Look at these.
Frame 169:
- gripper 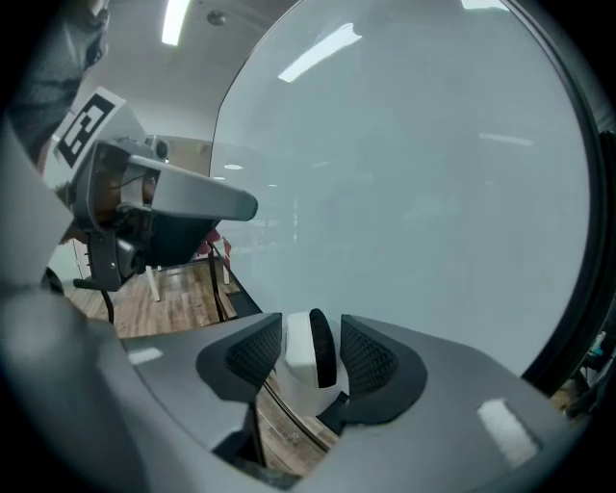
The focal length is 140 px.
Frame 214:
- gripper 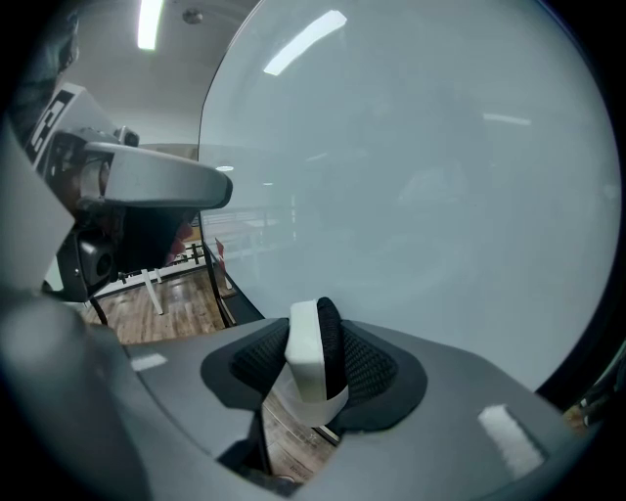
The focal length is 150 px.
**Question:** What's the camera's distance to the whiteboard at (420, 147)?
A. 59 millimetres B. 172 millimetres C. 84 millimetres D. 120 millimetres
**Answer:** A

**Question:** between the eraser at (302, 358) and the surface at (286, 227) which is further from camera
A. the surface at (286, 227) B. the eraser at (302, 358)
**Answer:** A

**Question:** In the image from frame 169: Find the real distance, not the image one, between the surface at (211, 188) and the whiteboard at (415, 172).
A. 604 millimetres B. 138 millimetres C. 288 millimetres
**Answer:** B

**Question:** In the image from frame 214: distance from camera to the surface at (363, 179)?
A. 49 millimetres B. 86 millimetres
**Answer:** B

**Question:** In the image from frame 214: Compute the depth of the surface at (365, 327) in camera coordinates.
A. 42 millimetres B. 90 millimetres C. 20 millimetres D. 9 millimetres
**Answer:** B

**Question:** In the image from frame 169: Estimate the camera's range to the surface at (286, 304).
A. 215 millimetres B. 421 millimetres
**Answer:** A

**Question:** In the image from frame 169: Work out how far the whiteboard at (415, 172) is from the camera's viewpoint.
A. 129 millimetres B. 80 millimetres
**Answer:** B

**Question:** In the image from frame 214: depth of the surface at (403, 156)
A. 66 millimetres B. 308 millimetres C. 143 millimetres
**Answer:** A

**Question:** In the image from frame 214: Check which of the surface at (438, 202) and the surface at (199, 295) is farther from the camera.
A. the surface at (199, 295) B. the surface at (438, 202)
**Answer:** A

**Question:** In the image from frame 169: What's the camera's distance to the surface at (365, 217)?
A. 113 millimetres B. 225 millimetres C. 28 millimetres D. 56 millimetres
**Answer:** A

